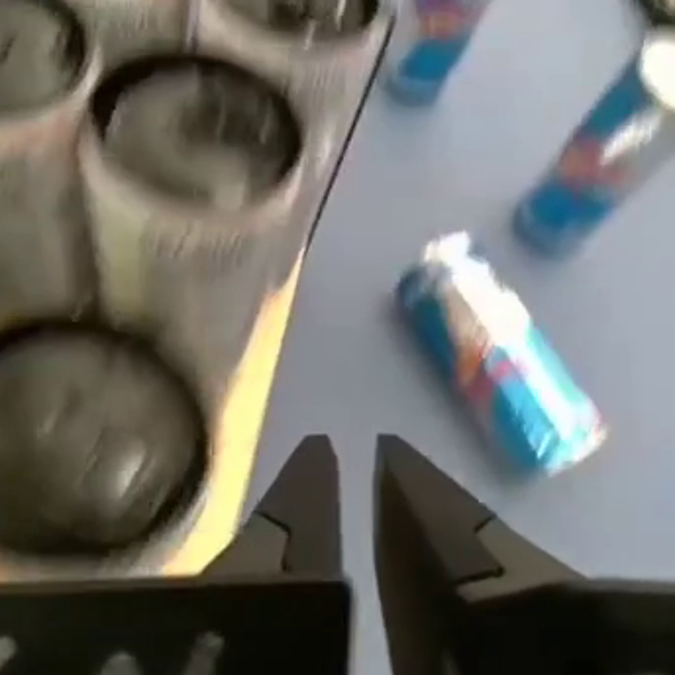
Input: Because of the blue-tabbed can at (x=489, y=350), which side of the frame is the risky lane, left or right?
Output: right
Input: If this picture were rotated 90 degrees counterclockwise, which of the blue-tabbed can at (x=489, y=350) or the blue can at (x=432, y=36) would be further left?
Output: the blue can
